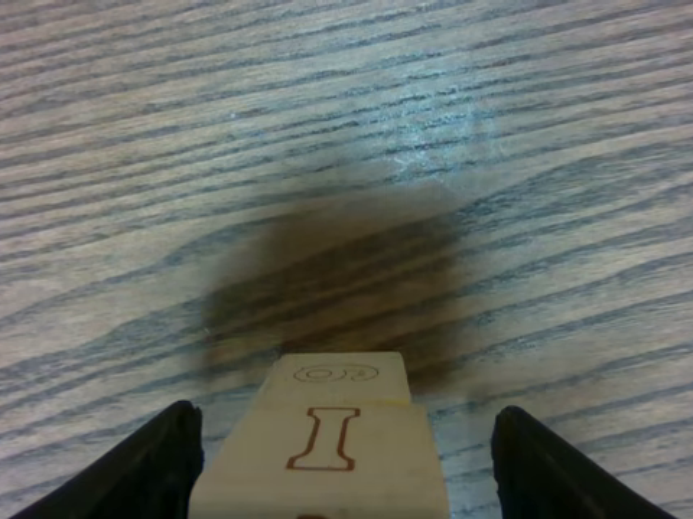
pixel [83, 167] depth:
0.114 m
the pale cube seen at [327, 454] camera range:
0.065 m
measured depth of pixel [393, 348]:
0.113 m
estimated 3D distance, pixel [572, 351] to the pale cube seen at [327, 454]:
0.072 m
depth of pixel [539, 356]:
0.111 m
